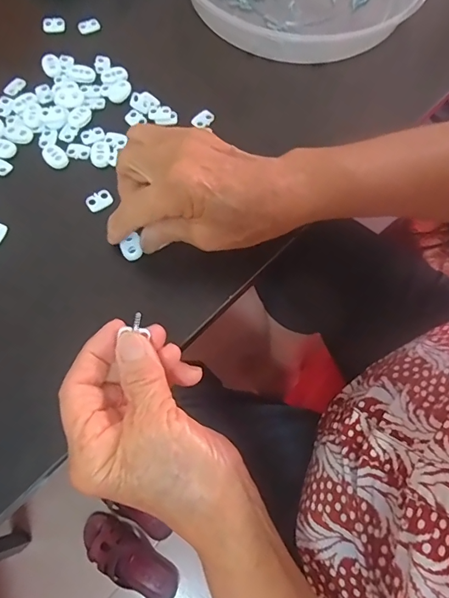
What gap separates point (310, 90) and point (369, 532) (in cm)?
37.0

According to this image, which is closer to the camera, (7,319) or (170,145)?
(170,145)

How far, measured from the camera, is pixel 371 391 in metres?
0.356

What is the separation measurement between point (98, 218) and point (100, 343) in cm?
13.3

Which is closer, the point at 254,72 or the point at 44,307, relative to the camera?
the point at 44,307

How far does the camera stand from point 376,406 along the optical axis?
0.346m

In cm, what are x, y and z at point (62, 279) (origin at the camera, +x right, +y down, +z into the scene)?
(-12.4, -1.5, 33.0)

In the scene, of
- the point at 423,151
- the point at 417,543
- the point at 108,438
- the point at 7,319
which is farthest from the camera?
the point at 7,319

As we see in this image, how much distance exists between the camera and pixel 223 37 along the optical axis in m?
0.393

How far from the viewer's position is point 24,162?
13.30 inches

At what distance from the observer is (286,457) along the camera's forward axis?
0.405 m

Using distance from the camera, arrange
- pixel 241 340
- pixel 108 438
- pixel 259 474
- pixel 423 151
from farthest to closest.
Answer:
pixel 241 340
pixel 259 474
pixel 423 151
pixel 108 438

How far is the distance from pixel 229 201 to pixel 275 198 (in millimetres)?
28

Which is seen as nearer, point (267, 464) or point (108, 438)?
point (108, 438)

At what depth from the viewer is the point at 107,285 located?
34.0 centimetres

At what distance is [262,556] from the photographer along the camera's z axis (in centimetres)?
21.9

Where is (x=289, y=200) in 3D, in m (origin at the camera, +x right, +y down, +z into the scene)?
(0.039, -0.059, 0.258)

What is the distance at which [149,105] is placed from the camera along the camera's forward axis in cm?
35.9

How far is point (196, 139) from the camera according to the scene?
0.260 metres

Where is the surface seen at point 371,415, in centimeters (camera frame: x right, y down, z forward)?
(11.7, 9.3, 34.5)

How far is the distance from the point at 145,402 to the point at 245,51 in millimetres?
329

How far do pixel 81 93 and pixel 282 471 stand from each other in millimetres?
372

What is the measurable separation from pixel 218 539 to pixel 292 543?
0.626 ft
